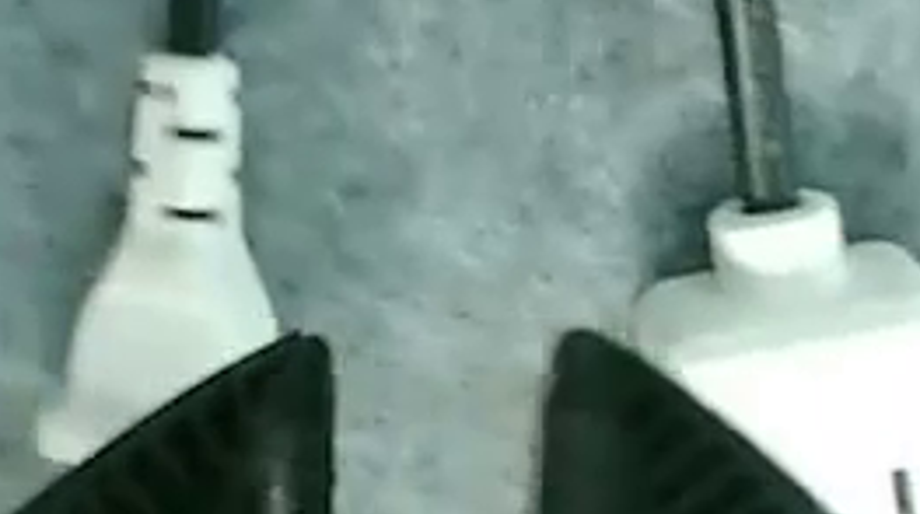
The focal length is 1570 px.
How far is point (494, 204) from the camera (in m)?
0.15
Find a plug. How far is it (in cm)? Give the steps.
Location: (176, 305)
Edge pixels: (110, 251), (268, 297)
Apparent size = √((268 - 110)² + (297 - 251)²) = 165 px
Actual size ≈ 1.6 cm
Depth = focal length × actual size / apparent size = 1570 × 1.6 / 165 = 15.2 cm
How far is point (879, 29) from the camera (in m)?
0.15
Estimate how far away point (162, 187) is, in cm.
14.7
